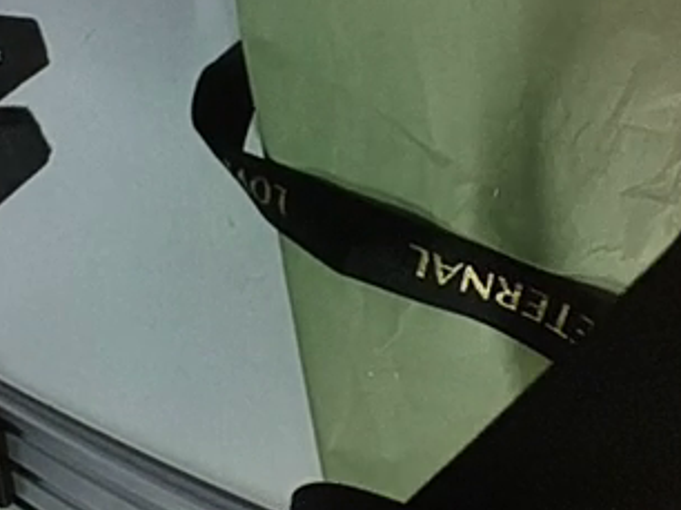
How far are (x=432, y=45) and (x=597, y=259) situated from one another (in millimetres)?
73

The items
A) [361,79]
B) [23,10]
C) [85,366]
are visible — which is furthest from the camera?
[85,366]

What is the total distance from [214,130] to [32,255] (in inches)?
6.89

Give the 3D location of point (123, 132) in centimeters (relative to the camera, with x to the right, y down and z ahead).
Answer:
(-9.8, -5.5, 33.5)

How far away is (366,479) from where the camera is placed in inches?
10.98

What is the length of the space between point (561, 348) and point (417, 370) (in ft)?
0.174

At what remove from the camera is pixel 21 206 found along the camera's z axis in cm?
39.3

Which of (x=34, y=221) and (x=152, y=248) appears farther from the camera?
(x=34, y=221)

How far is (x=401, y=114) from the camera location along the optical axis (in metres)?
0.219

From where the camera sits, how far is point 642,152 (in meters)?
0.182

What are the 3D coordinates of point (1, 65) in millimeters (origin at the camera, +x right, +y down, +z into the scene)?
(-104, -58, 215)

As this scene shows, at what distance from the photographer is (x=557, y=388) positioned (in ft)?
0.443

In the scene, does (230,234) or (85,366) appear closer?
(230,234)

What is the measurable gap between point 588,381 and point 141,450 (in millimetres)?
305

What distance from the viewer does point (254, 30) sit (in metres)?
0.240

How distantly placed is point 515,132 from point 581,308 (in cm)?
5.2

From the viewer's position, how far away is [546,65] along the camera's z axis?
0.613 feet

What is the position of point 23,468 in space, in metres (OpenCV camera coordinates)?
(-0.199, 0.138, 0.446)

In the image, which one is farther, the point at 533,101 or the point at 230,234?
the point at 230,234

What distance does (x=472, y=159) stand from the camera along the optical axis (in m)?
0.211

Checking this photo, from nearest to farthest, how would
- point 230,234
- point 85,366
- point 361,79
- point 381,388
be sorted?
point 361,79, point 381,388, point 230,234, point 85,366

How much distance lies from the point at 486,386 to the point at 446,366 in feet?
0.048

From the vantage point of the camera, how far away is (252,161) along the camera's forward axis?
0.847 feet
